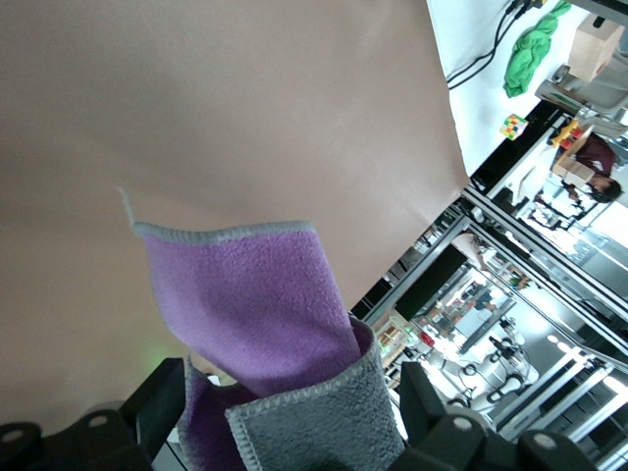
Range to the surface at (x=82, y=385)? 27.0 in
Find the real distance, not the image one, between the surface at (x=94, y=331) and the surface at (x=82, y=385). 6.1 in
What's the camera depth reading for the surface at (x=94, y=331)? 24.0 in
How far away from the viewer does the surface at (x=233, y=81) sit? 18.6 in
Between the surface at (x=142, y=261) and the surface at (x=384, y=266), how far is it? 42.0 in
what's the real distance the surface at (x=168, y=32) to the surface at (x=233, y=81) 4.0 in
